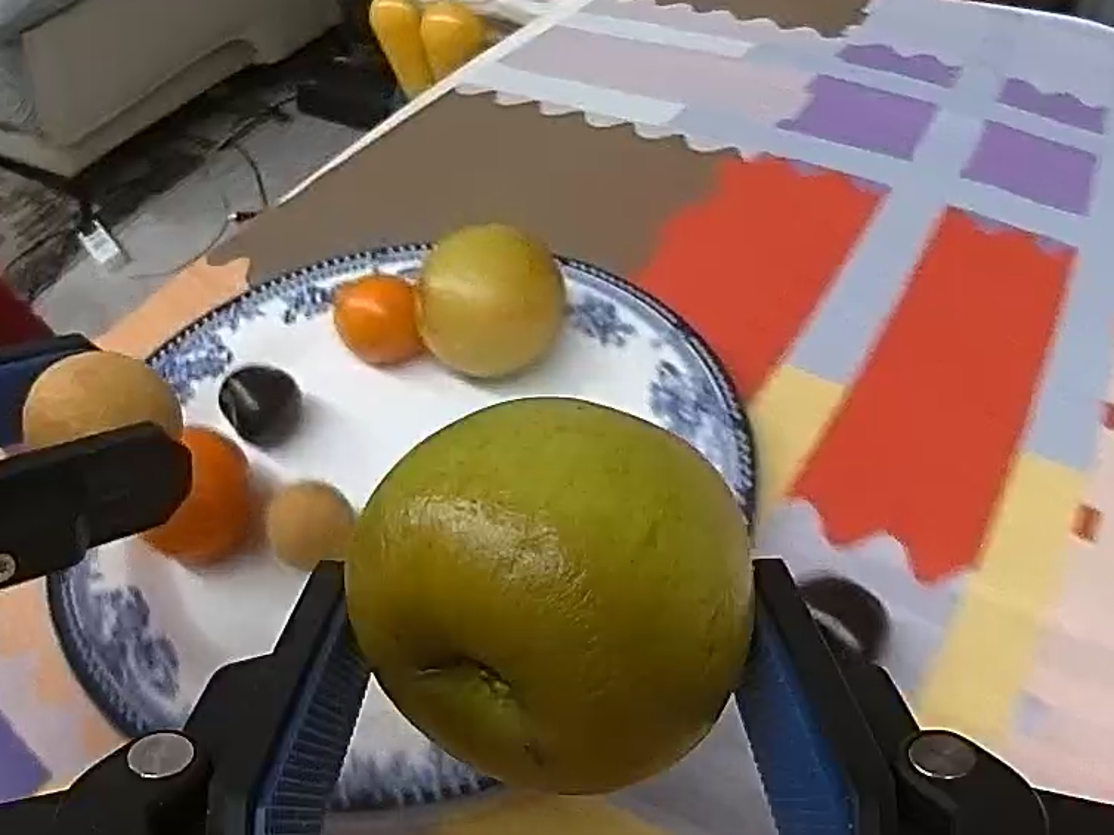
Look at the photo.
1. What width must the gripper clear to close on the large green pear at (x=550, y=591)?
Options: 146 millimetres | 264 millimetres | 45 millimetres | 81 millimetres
45 millimetres
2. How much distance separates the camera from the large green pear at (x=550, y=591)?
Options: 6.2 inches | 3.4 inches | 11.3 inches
3.4 inches
